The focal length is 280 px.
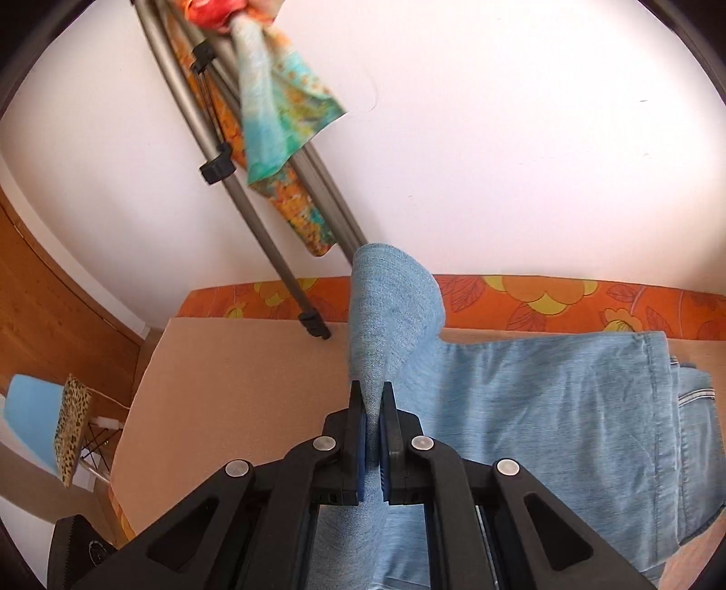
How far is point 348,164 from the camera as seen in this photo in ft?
0.837

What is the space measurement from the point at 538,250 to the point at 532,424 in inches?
7.52

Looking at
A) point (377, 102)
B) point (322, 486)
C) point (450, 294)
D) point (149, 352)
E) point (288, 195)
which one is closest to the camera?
point (322, 486)

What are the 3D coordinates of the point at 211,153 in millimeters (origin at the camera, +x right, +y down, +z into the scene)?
(-122, -126, 169)

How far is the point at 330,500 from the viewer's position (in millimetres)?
64

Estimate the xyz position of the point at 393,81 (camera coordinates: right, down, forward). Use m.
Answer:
(0.022, -0.190, 0.170)

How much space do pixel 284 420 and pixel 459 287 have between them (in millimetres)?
261

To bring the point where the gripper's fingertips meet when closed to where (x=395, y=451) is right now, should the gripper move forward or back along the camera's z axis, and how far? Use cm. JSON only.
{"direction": "back", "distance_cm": 5.4}

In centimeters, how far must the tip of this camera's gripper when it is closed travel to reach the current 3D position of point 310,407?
19.2

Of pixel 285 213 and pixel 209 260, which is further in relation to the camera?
pixel 209 260

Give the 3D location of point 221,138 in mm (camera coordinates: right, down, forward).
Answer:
(-116, -139, 168)

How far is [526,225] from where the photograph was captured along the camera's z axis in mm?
248

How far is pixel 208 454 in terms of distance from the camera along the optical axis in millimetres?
301

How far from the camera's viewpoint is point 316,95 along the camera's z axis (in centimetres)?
12.7

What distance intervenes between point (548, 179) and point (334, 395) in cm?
31.3

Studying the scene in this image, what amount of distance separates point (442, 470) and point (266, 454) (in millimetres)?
279

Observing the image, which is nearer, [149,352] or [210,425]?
[210,425]

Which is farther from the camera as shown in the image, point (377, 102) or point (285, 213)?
point (285, 213)

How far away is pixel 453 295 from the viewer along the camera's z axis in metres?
0.322

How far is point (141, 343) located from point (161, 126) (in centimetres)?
168.8

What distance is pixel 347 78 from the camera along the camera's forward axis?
17.5 centimetres

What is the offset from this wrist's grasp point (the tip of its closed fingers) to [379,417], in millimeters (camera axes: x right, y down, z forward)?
(3, 1, -33)

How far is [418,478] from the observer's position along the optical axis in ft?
0.218

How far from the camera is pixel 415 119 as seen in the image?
0.196 m

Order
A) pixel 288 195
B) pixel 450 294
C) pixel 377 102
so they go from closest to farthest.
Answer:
pixel 377 102
pixel 288 195
pixel 450 294

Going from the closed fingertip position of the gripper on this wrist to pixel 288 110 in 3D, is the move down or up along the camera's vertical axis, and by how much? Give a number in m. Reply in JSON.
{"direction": "up", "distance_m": 0.151}

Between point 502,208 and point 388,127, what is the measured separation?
13.7 centimetres
